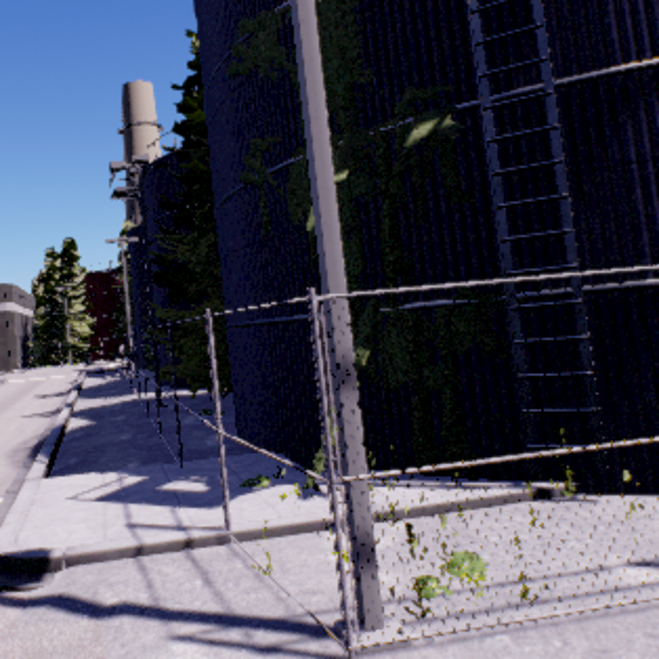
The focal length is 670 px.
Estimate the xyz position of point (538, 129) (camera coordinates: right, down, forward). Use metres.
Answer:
(2.93, -2.99, 10.48)

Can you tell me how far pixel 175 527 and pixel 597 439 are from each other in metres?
6.08

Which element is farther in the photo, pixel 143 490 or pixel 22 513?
pixel 143 490

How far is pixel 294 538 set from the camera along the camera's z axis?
9.35 meters

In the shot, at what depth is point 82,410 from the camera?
2962cm

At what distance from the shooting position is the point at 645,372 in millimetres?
10669

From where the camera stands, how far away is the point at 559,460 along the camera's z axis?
11036mm

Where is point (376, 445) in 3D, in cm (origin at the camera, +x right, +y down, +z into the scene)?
(69, 201, 1249)

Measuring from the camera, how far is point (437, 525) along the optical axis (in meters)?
9.70

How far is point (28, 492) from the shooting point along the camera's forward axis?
39.4ft

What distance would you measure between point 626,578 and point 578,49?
7.29m

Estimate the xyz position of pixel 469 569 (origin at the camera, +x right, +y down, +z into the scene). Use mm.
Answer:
(1342, 2469, 7680)

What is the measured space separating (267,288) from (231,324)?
265 cm

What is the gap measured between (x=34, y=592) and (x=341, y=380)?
15.9ft

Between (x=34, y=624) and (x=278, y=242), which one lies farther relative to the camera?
(x=278, y=242)

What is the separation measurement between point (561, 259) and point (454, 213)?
171 centimetres

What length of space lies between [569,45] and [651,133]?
5.72ft

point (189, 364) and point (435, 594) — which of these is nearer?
point (435, 594)

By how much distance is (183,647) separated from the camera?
636 centimetres

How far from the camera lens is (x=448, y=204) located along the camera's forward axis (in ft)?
37.5

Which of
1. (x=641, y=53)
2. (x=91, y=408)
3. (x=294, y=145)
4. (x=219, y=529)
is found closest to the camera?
(x=219, y=529)

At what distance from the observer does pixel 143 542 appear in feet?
29.0

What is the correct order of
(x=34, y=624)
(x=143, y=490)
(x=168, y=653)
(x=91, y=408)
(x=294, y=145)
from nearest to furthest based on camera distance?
(x=168, y=653), (x=34, y=624), (x=143, y=490), (x=294, y=145), (x=91, y=408)
